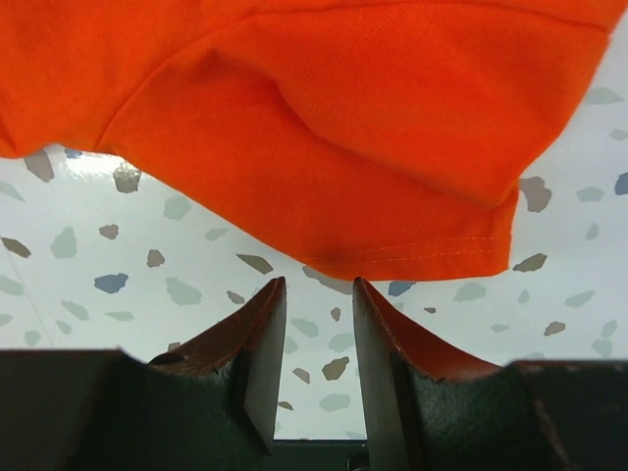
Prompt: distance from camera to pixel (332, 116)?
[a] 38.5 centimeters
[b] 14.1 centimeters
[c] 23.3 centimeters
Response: [b]

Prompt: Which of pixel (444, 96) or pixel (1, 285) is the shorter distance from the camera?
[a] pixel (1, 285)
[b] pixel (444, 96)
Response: [b]

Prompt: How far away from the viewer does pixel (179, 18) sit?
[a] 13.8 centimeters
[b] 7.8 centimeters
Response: [a]

